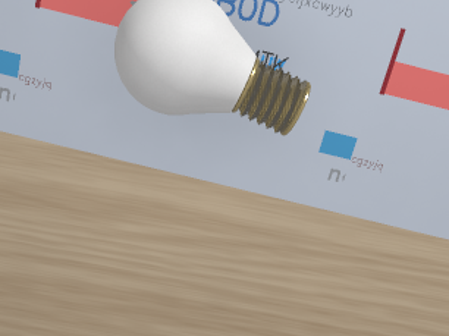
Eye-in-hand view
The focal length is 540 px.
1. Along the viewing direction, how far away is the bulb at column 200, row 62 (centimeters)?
21.2cm
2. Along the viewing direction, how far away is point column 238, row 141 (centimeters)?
26.8cm
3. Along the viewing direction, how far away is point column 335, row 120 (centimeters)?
26.7cm
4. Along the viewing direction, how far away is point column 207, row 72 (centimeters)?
21.5cm
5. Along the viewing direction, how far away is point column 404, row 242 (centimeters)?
28.2cm
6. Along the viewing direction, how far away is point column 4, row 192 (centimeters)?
27.2cm
